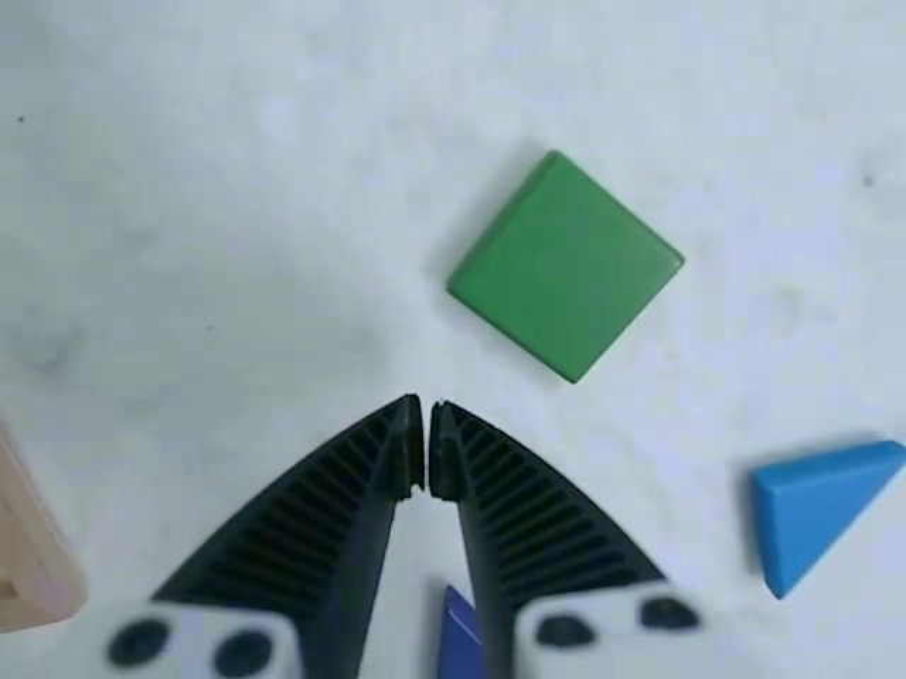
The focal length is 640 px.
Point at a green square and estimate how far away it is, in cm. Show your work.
Position in the image: (566, 265)
Endpoints: (507, 336), (619, 203)
Size in pixels = sqrt((619 - 507)**2 + (336 - 203)**2) = 174 px
Actual size ~ 3.6 cm
Distance from the camera = focal length * actual size / size in pixels = 640 * 3.6 / 174 = 13.2 cm
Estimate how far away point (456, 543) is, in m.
0.166
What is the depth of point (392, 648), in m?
0.176
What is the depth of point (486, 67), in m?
0.132
